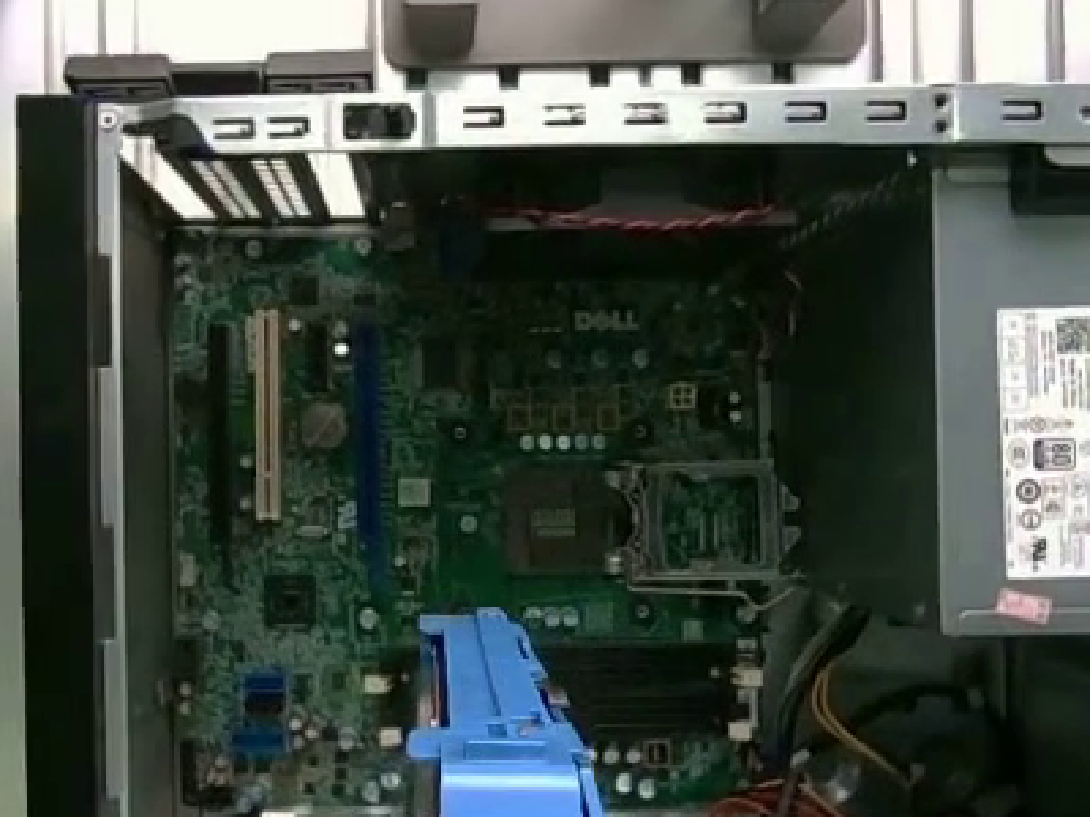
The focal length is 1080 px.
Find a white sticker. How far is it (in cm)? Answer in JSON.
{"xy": [1077, 412], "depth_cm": 30.5}
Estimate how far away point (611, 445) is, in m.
0.447
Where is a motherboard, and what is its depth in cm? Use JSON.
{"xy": [415, 439], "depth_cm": 44.9}
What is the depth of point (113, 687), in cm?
29.9
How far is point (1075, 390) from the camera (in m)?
0.306
